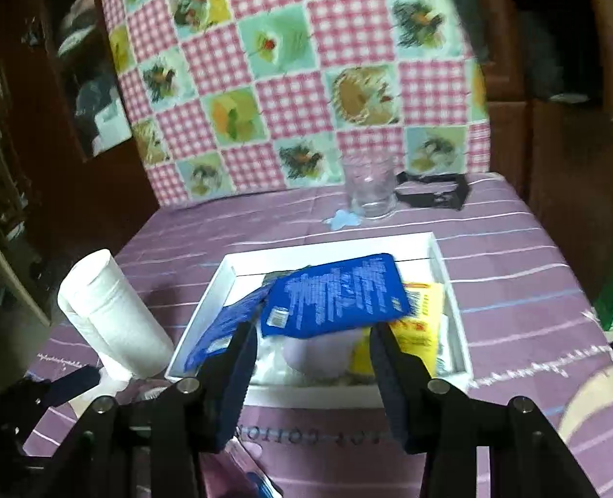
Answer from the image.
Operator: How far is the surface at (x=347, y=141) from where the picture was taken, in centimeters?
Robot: The camera is 53.4 centimeters from the surface at (x=347, y=141).
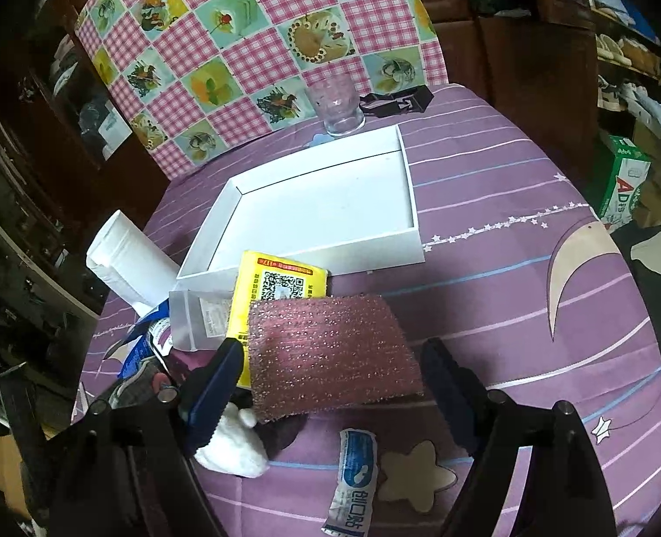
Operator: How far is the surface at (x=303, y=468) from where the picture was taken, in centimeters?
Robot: The camera is 14.9 centimeters from the surface at (x=303, y=468).
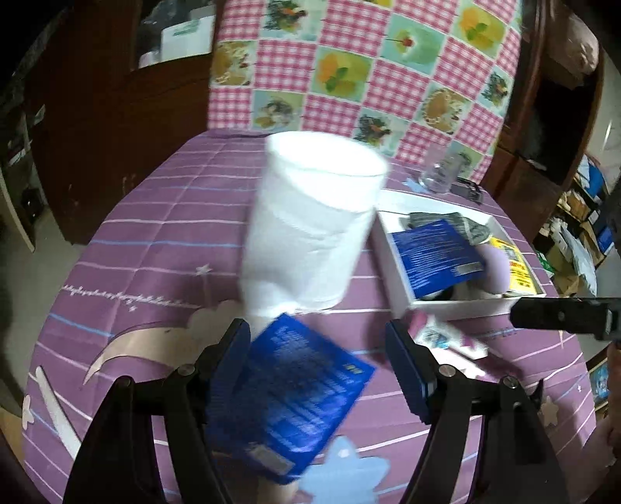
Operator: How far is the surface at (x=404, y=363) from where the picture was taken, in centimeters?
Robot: The camera is 8.7 centimeters from the surface at (x=404, y=363).
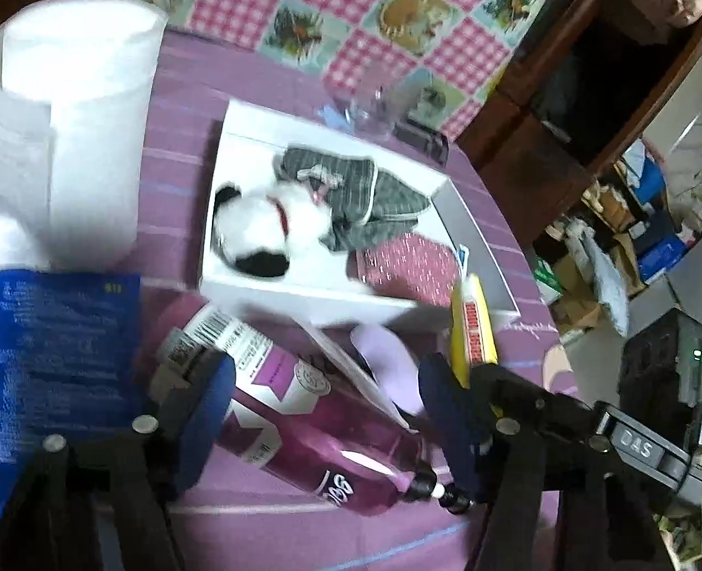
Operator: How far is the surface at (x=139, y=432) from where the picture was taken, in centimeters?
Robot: The camera is 6.5 centimeters from the surface at (x=139, y=432).
